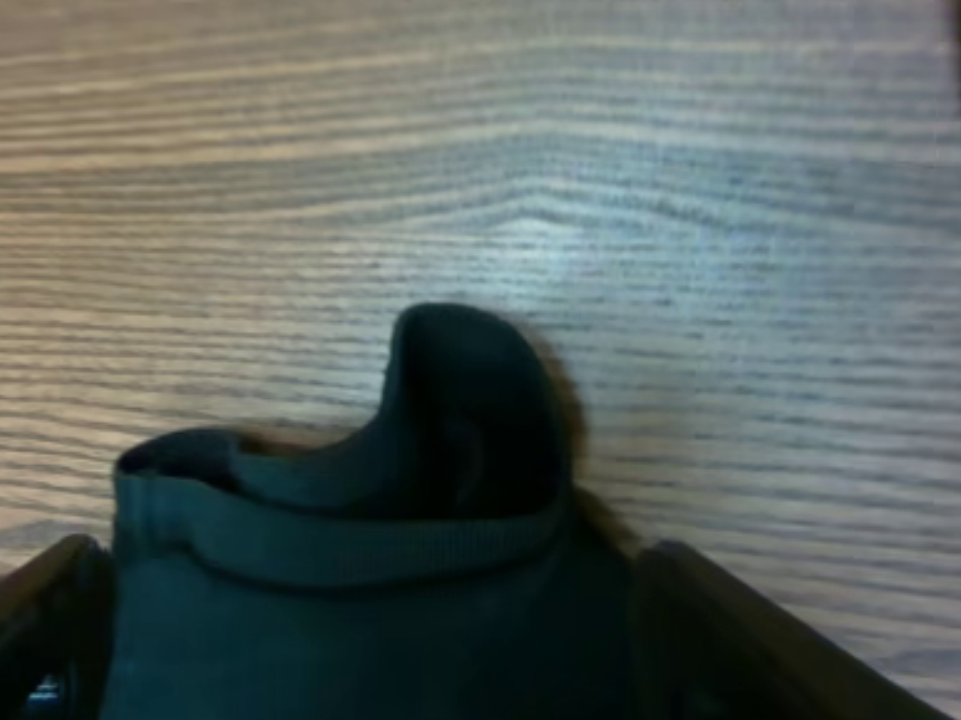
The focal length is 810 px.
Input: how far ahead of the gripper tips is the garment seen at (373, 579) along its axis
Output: 6.2cm
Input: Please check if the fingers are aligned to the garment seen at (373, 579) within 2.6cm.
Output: no
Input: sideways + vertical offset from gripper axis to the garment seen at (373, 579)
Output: right by 0.1cm, down by 6.0cm
